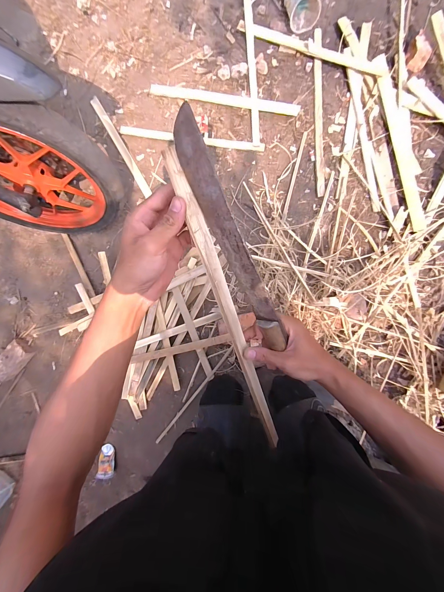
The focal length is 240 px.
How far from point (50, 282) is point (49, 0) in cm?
108.2

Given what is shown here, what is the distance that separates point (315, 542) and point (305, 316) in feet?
1.65

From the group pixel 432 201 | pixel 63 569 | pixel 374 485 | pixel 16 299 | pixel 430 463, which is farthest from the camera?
pixel 16 299

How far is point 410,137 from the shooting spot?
730 millimetres

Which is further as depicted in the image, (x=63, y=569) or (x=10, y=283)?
(x=10, y=283)

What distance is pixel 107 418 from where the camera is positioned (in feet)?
1.04

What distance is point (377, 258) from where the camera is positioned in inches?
29.21

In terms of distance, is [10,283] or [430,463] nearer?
[430,463]

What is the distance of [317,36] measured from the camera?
789mm

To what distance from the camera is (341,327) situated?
0.74 m

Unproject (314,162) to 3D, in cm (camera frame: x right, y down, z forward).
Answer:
(30.2, -43.6, 78.8)

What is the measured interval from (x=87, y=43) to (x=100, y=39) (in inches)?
2.02

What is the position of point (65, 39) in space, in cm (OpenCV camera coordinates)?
(-58.8, -96.6, 90.9)

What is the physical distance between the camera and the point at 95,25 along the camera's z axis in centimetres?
89.2

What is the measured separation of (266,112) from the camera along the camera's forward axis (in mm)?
812

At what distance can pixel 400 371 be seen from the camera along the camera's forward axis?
0.76 metres

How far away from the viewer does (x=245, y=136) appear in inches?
32.29

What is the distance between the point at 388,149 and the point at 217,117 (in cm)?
56.1

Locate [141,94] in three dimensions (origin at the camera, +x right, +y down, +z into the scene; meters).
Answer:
(-0.289, -0.725, 0.870)

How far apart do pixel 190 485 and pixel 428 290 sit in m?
0.82

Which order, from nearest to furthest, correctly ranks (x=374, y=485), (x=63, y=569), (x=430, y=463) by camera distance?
(x=63, y=569) < (x=430, y=463) < (x=374, y=485)

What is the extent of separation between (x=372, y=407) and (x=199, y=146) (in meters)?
0.38
